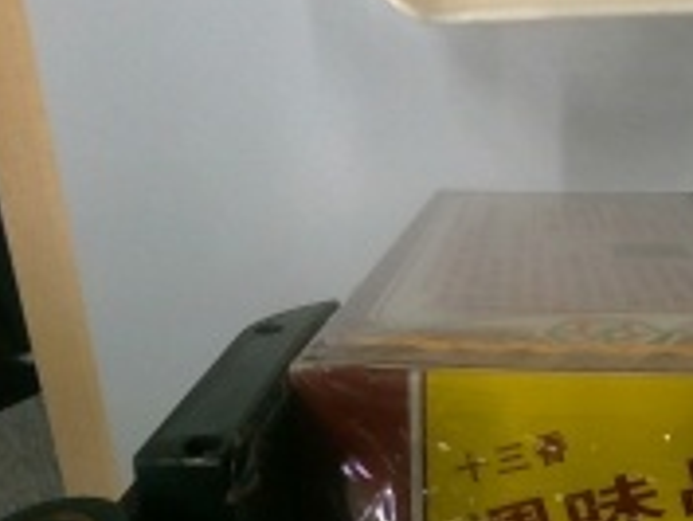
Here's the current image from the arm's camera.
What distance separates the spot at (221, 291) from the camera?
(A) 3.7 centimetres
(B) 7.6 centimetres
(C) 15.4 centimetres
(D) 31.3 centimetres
(D) 31.3 centimetres
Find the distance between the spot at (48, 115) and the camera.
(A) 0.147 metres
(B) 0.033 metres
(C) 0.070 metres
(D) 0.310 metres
(D) 0.310 metres
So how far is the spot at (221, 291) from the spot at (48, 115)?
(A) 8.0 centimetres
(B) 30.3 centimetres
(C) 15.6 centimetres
(A) 8.0 centimetres
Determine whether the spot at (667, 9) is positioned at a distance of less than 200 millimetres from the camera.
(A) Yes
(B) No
(B) No
